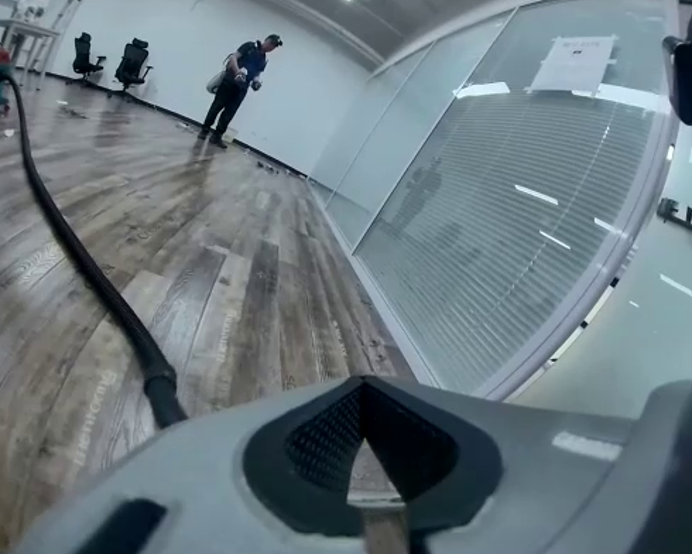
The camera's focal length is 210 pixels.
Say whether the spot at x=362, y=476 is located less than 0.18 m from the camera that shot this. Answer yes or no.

No.

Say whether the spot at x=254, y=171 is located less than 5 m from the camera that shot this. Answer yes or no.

Yes.

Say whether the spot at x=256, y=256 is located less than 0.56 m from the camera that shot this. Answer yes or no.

No.

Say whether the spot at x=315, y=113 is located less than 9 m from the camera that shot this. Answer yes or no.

Yes.

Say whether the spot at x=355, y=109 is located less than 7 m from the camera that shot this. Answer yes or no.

Yes.

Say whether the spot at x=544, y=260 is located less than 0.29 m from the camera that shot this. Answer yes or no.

No.

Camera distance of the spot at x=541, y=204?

0.516 m.

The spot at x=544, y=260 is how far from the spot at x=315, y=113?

4.559 m.

